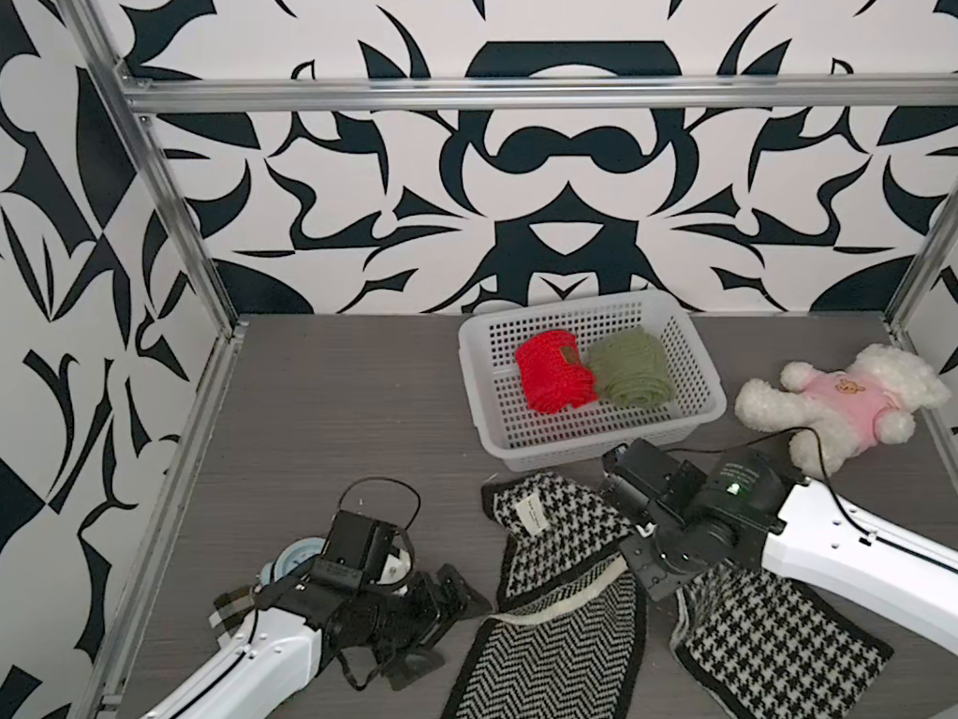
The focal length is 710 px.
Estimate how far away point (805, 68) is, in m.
0.94
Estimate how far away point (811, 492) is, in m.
0.52
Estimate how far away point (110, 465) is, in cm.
95.4
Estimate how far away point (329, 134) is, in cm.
99.7
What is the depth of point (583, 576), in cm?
81.3
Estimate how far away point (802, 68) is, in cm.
93.8
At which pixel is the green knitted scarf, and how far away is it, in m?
(631, 367), 1.061 m
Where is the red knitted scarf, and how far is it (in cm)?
(552, 383), 104.1 cm
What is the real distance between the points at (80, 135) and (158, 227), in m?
0.21
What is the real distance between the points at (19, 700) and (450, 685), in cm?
47.0
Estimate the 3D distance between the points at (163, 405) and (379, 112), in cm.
50.4
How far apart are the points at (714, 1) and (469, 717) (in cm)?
90.2
